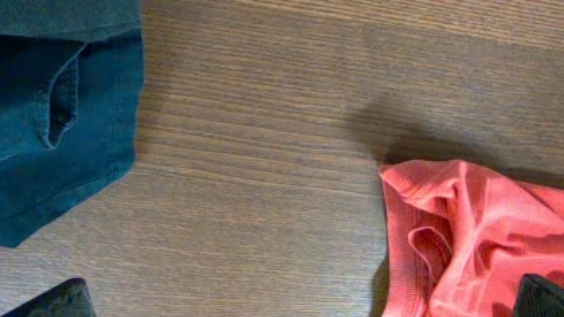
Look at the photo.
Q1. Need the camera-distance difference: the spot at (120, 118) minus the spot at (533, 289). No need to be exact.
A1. It's 14 centimeters deeper.

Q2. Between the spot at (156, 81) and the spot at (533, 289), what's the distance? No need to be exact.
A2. Just about 22 centimeters.

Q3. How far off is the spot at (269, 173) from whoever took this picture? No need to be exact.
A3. Close to 26 centimeters.

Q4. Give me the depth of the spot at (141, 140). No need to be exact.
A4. It's roughly 25 centimeters from the lens.

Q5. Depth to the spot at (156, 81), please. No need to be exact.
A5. I'd say 25 centimeters.

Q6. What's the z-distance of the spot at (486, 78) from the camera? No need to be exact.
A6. About 26 centimeters from the camera.

